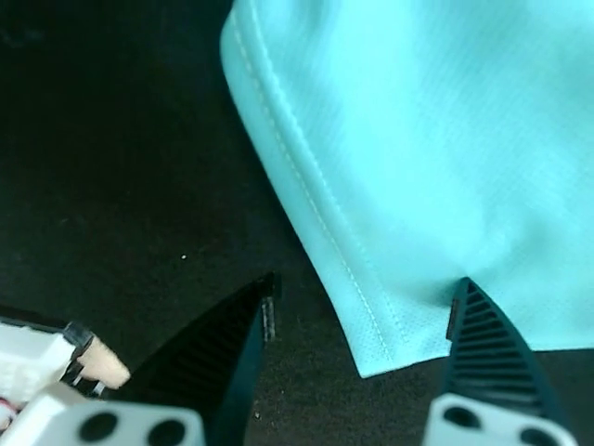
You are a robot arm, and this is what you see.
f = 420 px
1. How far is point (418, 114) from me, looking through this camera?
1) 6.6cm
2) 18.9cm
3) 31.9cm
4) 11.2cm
4) 11.2cm
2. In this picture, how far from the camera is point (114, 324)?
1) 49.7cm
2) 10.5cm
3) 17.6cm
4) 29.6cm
3) 17.6cm
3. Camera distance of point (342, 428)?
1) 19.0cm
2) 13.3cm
1) 19.0cm
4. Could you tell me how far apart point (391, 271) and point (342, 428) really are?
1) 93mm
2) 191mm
1) 93mm
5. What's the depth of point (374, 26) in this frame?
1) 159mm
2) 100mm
2) 100mm
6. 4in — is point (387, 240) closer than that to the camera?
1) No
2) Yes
1) No
